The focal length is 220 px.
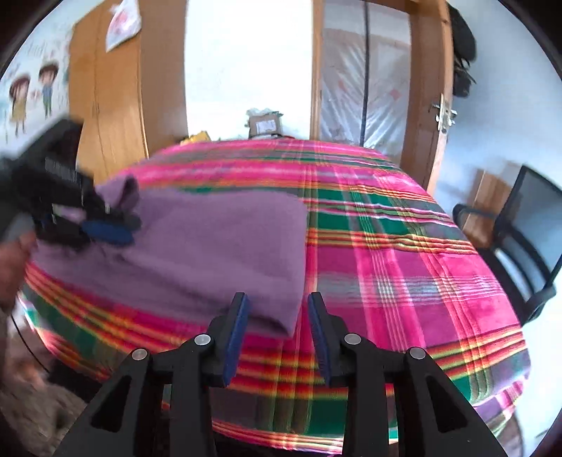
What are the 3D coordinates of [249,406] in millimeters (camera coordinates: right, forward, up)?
(-18, 94, -91)

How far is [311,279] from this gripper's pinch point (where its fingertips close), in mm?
52

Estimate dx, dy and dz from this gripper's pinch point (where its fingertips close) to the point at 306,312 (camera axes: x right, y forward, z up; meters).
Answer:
(0.017, 0.019, -0.014)

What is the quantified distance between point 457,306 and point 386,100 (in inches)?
74.93

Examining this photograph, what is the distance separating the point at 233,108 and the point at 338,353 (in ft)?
5.475

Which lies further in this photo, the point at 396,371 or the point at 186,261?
the point at 186,261

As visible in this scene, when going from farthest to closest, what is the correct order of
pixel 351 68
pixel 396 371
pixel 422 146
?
pixel 351 68 > pixel 422 146 > pixel 396 371

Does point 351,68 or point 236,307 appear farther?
point 351,68

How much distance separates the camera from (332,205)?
28.4 centimetres

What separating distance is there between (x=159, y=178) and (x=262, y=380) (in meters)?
0.445

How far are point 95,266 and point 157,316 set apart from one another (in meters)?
0.107

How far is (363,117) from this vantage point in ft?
4.952

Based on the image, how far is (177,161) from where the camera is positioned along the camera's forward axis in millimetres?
501

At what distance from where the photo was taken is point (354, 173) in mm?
403

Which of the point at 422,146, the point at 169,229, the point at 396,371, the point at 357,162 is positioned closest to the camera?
the point at 396,371

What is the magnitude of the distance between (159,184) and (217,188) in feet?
0.462

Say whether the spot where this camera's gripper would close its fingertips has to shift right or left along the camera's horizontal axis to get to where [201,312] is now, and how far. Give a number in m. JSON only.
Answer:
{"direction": "left", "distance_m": 0.058}

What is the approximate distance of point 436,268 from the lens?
0.595 feet

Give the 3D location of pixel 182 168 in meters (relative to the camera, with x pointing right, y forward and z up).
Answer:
(-0.225, 0.439, 0.166)

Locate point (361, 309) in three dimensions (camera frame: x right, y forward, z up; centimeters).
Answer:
(6.0, 14.9, -5.0)

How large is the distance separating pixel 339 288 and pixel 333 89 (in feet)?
5.937

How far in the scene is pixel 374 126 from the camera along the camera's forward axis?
1.542 m

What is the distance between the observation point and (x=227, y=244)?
0.181 meters

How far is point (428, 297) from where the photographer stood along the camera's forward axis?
15.3 cm

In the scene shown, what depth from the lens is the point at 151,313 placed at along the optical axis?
0.459ft

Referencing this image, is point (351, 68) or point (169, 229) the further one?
point (351, 68)

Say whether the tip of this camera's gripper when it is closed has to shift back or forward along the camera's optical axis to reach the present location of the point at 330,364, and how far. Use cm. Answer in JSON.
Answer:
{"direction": "back", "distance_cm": 6.2}
